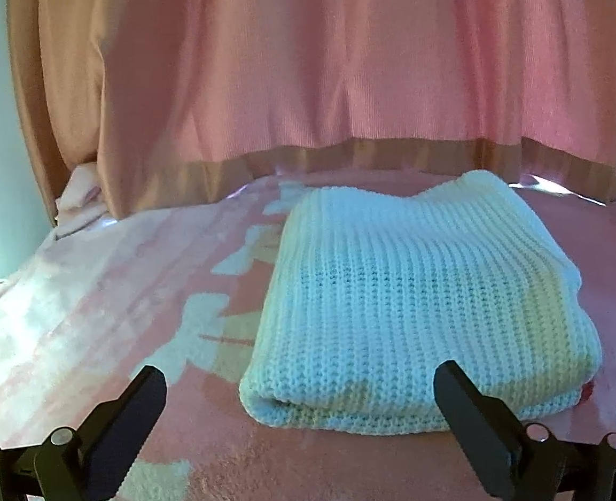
Q1. Need to know if point (388, 210) is further from the camera than point (78, 85). Write 1 for yes and 0 for no.
A1. 0

Q2. Depth reading at point (238, 262)? [inches]
A2. Approx. 13.8 inches

Q3. Find the pink curtain. Give the pixel, then the depth in inches. Don't guess: give N/A if it isn't shown.
A3. (326, 55), 15.7 inches

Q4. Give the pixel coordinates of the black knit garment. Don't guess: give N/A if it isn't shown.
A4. N/A

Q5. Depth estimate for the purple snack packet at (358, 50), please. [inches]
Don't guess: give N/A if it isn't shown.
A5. N/A

Q6. Which of point (504, 76) and the white knitted garment at (406, 296) is at the front, depth-wise? Don't guess: give N/A if it isn't shown.
A6. The white knitted garment at (406, 296)

